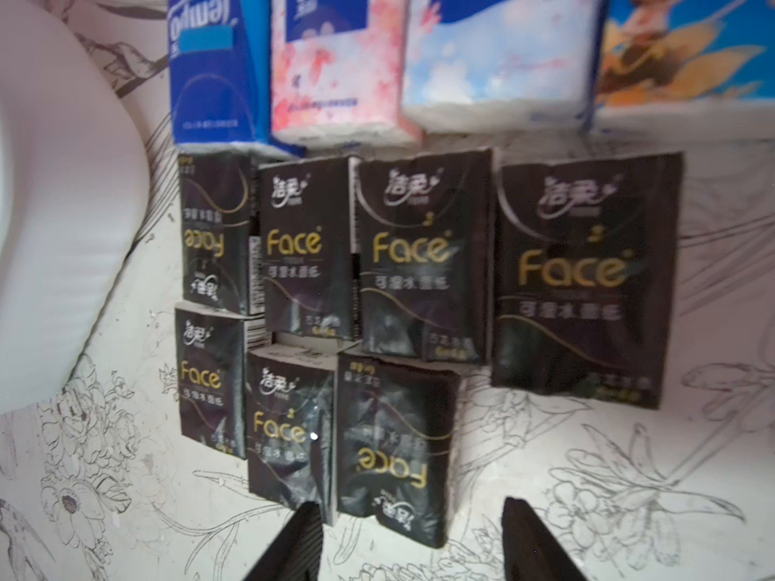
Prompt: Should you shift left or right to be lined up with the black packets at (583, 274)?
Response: Right.

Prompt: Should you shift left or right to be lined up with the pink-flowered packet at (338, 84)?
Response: Left.

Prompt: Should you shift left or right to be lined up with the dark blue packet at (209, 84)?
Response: Left.

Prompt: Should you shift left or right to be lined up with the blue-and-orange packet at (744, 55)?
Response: Right.

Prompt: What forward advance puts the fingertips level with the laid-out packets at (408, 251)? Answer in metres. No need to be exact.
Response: 0.05 metres.

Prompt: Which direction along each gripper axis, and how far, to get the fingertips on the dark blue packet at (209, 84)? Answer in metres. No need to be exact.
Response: Left by 0.08 metres; up by 0.10 metres; forward by 0.10 metres.

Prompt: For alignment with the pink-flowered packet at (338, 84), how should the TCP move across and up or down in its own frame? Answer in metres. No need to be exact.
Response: Left by 0.02 metres; up by 0.10 metres.

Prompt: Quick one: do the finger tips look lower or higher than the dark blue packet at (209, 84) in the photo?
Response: Lower.

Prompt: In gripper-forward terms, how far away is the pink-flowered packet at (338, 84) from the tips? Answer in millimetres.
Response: 71 millimetres.

